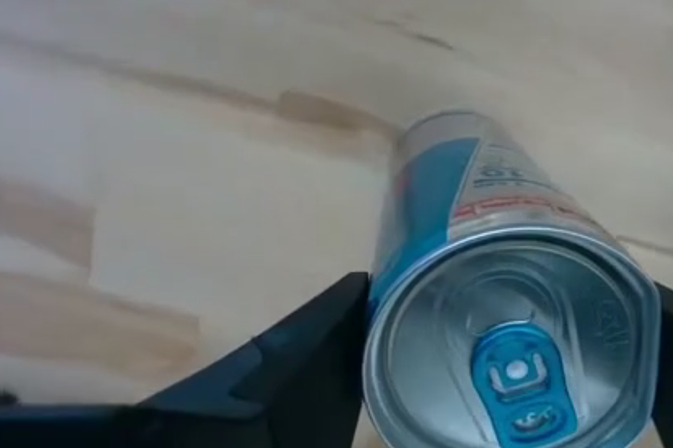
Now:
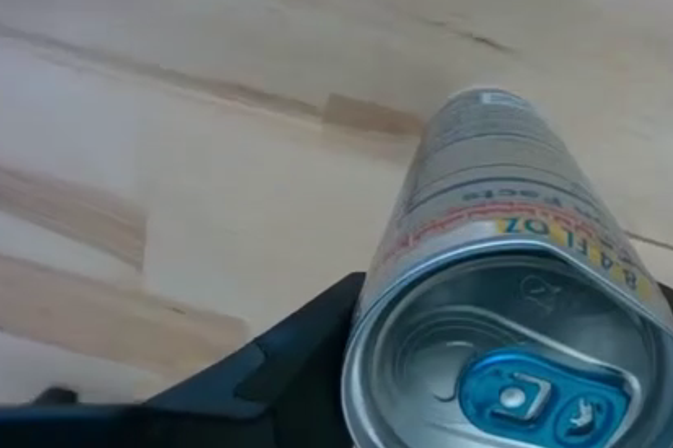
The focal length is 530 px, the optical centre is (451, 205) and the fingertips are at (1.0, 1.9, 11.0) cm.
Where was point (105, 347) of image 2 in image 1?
[48, 348]
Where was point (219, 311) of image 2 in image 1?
[173, 309]
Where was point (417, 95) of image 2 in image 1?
[371, 91]
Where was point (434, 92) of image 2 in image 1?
[387, 89]
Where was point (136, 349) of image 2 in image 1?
[83, 350]
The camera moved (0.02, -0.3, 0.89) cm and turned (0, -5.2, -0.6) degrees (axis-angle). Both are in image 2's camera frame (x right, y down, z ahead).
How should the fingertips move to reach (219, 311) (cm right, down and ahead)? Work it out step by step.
Same point in image 1: (173, 309)
Lens distortion: small, but there's too little parallax to triangulate reliably
Depth by eye ≈ 23.8 cm
Right of the camera = (x − centre x) × depth ÷ focal length = (219 − 451) × 23.8 ÷ 530 = -10.4 cm
Down from the camera = (y − centre y) × depth ÷ focal length = (311 − 205) × 23.8 ÷ 530 = 4.8 cm
From the fingertips = (right, down, depth) − fingertips = (-10.4, 4.8, 23.8) − (1.0, 1.9, 11.0) = (-11.4, 2.9, 12.8) cm
Between the fingers? no
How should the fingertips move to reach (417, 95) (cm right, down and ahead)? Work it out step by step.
Same point in image 1: (371, 91)
Lens distortion: small
With the camera's turn undone = (371, 91) rotated by (0, 5.2, 0.6) degrees = (421, 91)
Parallax in x = 421 − 417 = 4 px, too small to triangulate
Depth by eye ≈ 19.9 cm
Right of the camera = (x − centre x) × depth ÷ focal length = (417 − 451) × 19.9 ÷ 530 = -1.3 cm
Down from the camera = (y − centre y) × depth ÷ focal length = (95 − 205) × 19.9 ÷ 530 = -4.1 cm
From the fingertips = (right, down, depth) − fingertips = (-1.3, -4.1, 19.9) − (1.0, 1.9, 11.0) = (-2.3, -6.0, 8.9) cm
Between the fingers? no
